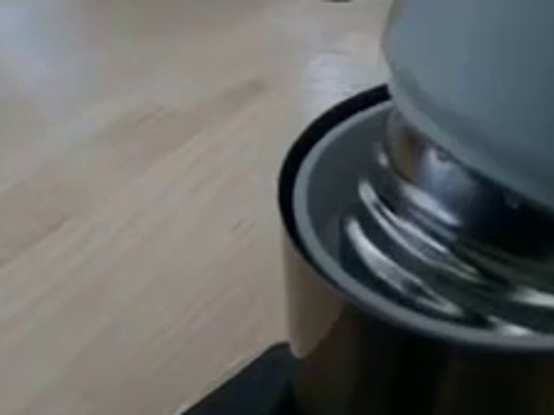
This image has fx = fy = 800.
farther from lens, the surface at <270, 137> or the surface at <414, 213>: The surface at <270, 137>
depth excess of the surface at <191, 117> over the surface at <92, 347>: 9 cm
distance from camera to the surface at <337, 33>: 31 cm
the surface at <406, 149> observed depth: 7 cm
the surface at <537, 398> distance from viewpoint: 6 cm
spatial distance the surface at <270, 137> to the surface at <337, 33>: 8 cm
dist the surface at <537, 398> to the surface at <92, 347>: 12 cm
